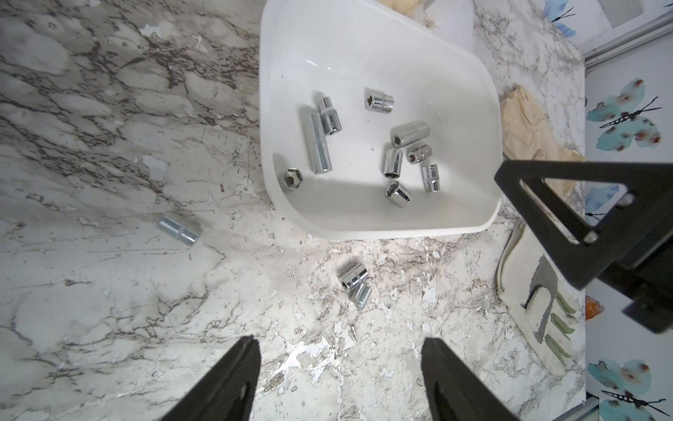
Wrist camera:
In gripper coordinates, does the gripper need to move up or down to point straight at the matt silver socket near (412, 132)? Move the gripper up.
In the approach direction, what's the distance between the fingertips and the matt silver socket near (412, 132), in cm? 21.5 centimeters or so.
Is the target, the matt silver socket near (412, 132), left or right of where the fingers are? Should be right.
